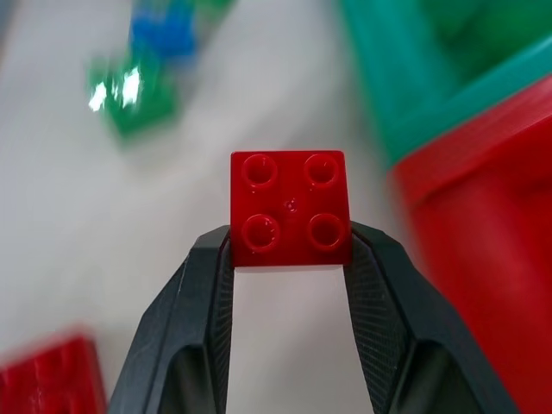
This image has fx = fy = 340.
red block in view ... YES.
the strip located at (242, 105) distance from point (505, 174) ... No strip in this image.
